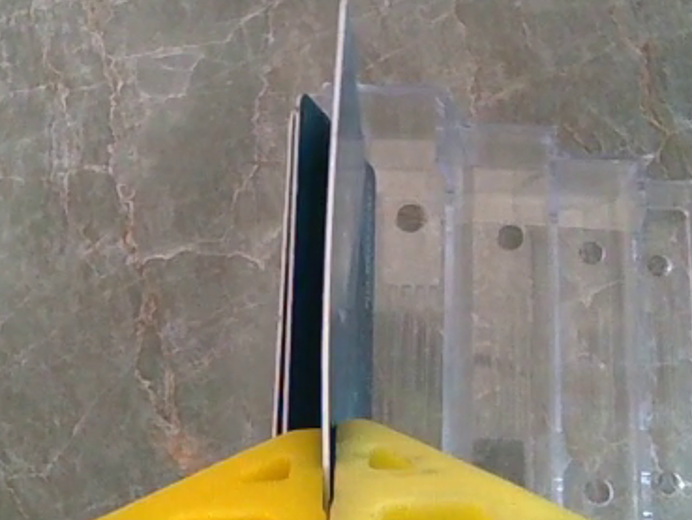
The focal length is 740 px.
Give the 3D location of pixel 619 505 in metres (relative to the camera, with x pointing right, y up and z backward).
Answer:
(0.077, -0.069, -0.215)

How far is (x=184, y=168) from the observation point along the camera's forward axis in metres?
0.239

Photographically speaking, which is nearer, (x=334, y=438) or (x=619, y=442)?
(x=334, y=438)

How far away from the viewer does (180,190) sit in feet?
0.783

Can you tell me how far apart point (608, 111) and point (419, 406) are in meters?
0.109

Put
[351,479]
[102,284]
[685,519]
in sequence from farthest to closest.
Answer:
[102,284] > [685,519] > [351,479]

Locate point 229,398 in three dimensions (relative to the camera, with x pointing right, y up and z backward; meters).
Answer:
(-0.035, -0.042, -0.228)

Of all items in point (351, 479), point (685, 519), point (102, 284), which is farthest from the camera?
point (102, 284)

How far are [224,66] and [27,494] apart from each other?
14.8 centimetres

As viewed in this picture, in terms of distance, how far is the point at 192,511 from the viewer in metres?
0.074

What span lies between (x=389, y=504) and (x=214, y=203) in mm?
175

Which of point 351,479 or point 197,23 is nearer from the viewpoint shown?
point 351,479

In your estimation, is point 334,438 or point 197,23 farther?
point 197,23

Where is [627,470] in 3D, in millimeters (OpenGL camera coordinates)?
(80, -59, -216)

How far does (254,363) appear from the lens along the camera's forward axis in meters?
0.229

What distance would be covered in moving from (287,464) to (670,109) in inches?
7.66

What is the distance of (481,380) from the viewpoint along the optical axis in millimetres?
222

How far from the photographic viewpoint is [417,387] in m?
0.223

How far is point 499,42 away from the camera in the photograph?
0.777 feet

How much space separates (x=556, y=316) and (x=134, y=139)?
14.6 cm

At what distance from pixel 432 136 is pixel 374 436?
0.522ft

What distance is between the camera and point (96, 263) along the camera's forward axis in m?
0.238

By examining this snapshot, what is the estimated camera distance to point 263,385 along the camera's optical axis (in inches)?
8.99
